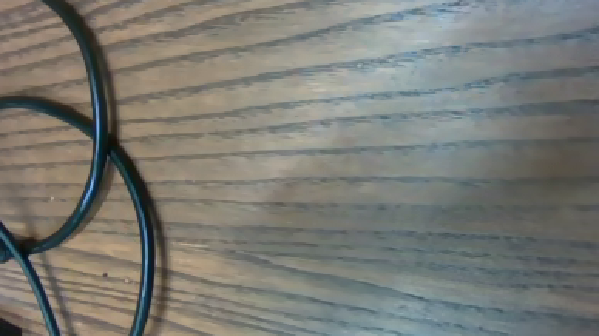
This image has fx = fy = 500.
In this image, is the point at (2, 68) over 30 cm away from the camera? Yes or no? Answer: no
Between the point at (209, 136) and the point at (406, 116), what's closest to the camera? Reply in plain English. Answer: The point at (406, 116) sits closer.
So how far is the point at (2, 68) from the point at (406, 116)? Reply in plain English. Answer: 16.2 cm or so.
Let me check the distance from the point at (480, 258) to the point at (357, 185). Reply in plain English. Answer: Roughly 4.1 cm.
